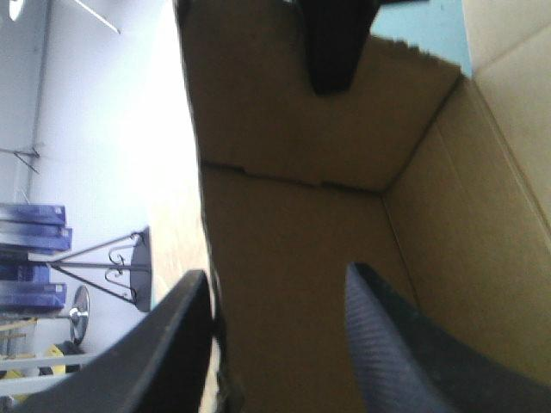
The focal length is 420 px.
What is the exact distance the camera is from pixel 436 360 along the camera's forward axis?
71 mm

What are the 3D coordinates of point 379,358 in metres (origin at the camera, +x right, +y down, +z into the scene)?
(0.022, 0.036, 0.088)

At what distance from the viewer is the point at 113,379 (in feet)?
0.22

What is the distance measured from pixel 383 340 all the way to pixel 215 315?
49mm

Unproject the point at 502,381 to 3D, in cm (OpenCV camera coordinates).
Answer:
(3.4, 2.9, 6.4)

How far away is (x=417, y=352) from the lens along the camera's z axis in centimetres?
7.4

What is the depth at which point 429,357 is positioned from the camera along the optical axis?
7.2 centimetres

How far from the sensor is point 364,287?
100 mm

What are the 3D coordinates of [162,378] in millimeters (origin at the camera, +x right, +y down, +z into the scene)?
(-19, 33, 74)

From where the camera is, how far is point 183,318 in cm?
9.1

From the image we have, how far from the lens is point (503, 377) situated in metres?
0.07

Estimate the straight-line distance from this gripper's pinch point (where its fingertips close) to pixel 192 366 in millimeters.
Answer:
31

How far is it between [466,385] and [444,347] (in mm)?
13

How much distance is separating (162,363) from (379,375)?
44mm

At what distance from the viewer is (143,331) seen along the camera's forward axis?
84mm

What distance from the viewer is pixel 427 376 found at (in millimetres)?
66
